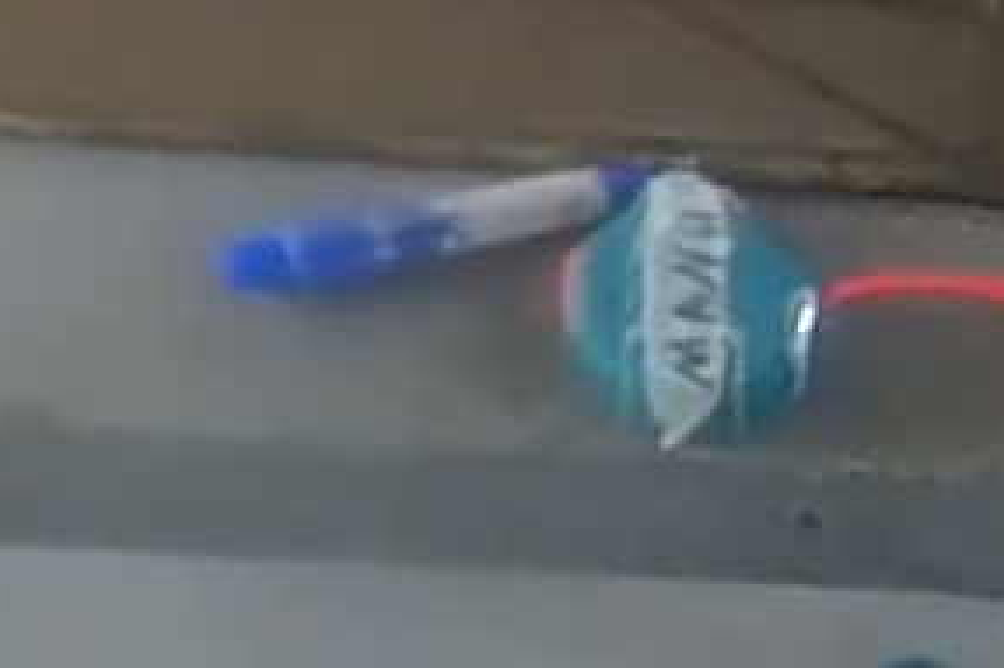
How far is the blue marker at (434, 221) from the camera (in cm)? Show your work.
Edges: (220, 271), (643, 186)
Physical span parallel to the image plane ≈ 13.7 cm
Apparent span = √((643 − 220)² + (271 − 186)²) = 431 px
Focal length ≈ 2290 px
Depth = focal length × physical span / apparent span = 2290 × 13.7 / 431 = 72.8 cm
